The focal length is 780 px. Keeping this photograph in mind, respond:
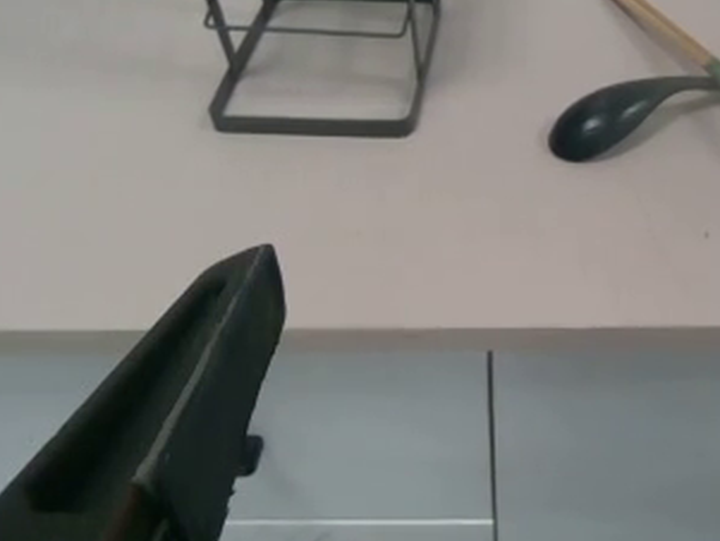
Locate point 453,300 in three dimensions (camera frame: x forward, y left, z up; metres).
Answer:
(0.348, -0.041, -0.013)

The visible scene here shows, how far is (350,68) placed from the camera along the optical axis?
479mm

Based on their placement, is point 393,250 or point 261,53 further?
point 261,53

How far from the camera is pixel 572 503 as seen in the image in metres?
0.489

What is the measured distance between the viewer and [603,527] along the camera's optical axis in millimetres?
519

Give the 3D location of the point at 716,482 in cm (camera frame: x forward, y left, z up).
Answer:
(45.5, -22.2, -13.4)

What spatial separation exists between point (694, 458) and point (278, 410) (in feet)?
0.797

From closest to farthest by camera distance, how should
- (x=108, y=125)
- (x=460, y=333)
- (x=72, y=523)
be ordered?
(x=72, y=523) → (x=460, y=333) → (x=108, y=125)

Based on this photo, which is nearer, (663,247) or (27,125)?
(663,247)

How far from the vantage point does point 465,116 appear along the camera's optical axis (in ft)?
1.445

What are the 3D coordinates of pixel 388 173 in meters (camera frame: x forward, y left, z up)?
(0.413, -0.015, 0.050)

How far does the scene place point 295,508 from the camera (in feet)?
1.699

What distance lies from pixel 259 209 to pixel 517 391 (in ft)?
0.516

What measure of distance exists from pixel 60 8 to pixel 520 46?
29.8 cm

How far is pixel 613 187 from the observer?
1.275ft

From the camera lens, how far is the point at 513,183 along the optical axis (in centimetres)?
39.9

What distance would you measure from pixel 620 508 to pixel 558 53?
29.9cm

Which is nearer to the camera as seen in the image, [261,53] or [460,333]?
[460,333]

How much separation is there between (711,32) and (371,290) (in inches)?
12.07

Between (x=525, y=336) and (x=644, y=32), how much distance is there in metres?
0.266

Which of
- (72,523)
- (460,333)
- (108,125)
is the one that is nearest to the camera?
(72,523)

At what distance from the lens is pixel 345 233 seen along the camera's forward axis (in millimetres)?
385

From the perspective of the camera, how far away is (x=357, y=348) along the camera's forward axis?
1.143 feet
